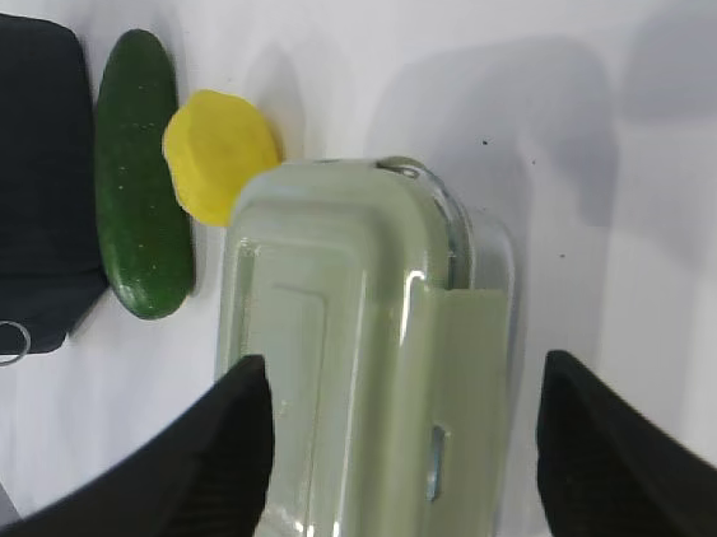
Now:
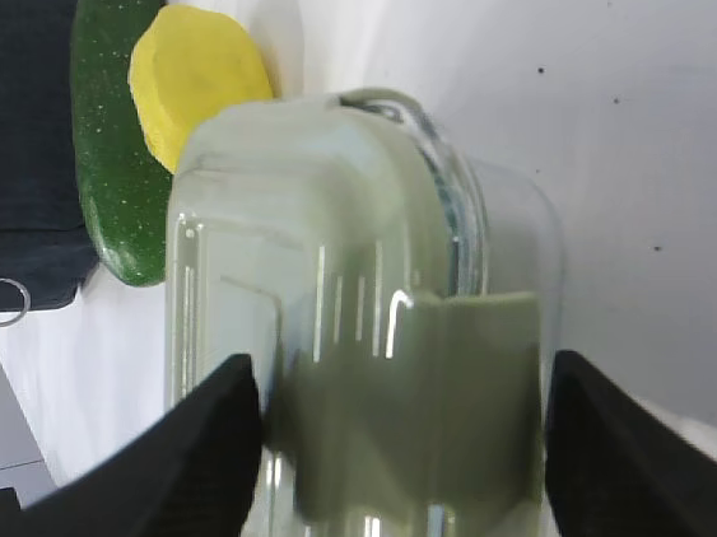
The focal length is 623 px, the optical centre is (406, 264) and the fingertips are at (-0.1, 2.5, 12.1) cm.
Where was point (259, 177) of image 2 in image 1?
[309, 211]
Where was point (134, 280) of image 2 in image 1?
[146, 313]
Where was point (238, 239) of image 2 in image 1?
[290, 257]
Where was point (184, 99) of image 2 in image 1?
[213, 161]
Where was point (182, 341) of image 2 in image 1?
[240, 334]
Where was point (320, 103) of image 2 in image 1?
[363, 165]
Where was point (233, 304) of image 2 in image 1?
[284, 304]
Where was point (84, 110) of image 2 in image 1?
[108, 170]
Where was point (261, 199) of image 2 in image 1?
[312, 226]
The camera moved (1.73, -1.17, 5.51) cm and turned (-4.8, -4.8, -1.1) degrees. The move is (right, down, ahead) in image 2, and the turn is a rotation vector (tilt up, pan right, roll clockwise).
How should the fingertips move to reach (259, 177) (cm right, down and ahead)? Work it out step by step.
In image 1: (309, 211)
Lens distortion: small
Without the rotation = (309, 211) rotated by (4.8, 4.8, 1.1) degrees = (363, 157)
Disparity in x = 363 - 259 = 104 px
Pixels from centre = 363 - 406 = -43 px
Depth = (focal length * move right - pixels from centre * move ahead) / disparity = (623 * 1.73 - (-43) * 5.51) / 104 = (1077.79 - (-236.93)) / 104 = 1314.72 / 104 = 12.6 cm
Right of the camera = (x - centre x) * depth / focal length = (259 - 406) * 12.6 / 623 = -3.0 cm
Down from the camera = (y - centre y) * depth / focal length = (177 - 264) * 12.6 / 623 = -1.8 cm
From the fingertips = (right, down, depth) - fingertips = (-3.0, -1.8, 12.6) - (-0.1, 2.5, 12.1) = (-2.9, -4.3, 0.5) cm
Between the fingers? no
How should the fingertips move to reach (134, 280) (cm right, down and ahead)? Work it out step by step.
In image 1: (146, 313)
Lens distortion: small
Without the rotation = (146, 313) rotated by (4.8, 4.8, 1.1) degrees = (206, 256)
Disparity in x = 206 - 134 = 72 px
Pixels from centre = 206 - 406 = -200 px
Depth = (focal length * move right - pixels from centre * move ahead) / disparity = (623 * 1.73 - (-200) * 5.51) / 72 = (1077.79 - (-1102)) / 72 = 2179.79 / 72 = 30.3 cm
Right of the camera = (x - centre x) * depth / focal length = (134 - 406) * 30.3 / 623 = -13.2 cm
Down from the camera = (y - centre y) * depth / focal length = (280 - 264) * 30.3 / 623 = 0.8 cm
From the fingertips = (right, down, depth) - fingertips = (-13.2, 0.8, 30.3) - (-0.1, 2.5, 12.1) = (-13.1, -1.7, 18.2) cm
Between the fingers? no
